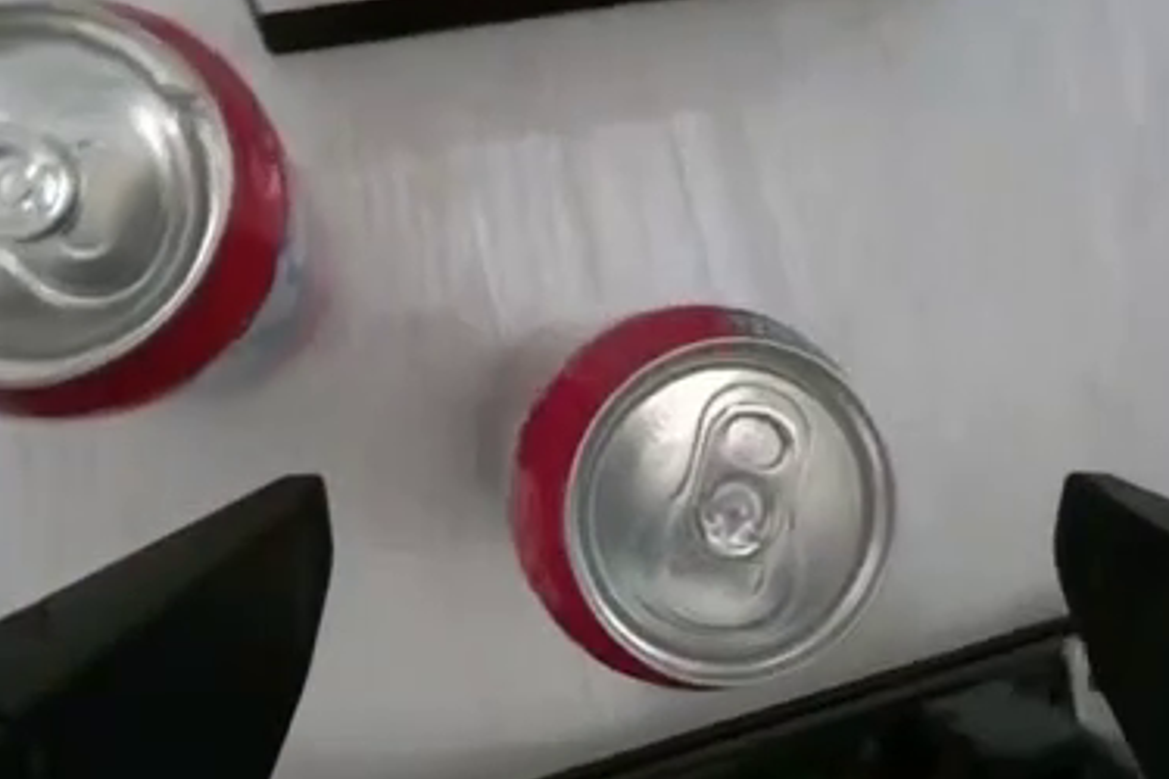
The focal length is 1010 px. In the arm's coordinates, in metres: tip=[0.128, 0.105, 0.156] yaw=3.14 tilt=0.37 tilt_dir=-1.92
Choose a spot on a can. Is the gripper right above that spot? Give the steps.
Can: pixel (699, 468)
Where the gripper would land: (643, 477)
Gap right in the image ≈ 0.009 m
Gap up in the image ≈ 0.001 m
Image right, in the arm's axes = (cos(yaw), sin(yaw)) = (cos(3.14), sin(3.14)) = (-1.000, 0.002)
Image up, in the arm's axes = (-sin(yaw), cos(yaw)) = (-0.002, -1.000)
Move = gap right × image right + gap up × image up = 0.009 × (-1.000, 0.002) + 0.001 × (-0.002, -1.000) = (-0.009, -0.001) m
Goal = tip + move = (0.128, 0.105) + (-0.009, -0.001) = (0.119, 0.104) m
Distance to move = √((-0.009)² + (-0.001)²) = 0.009 m
Lined up (within 0.02 m)? 0.009 < 0.02, so yes
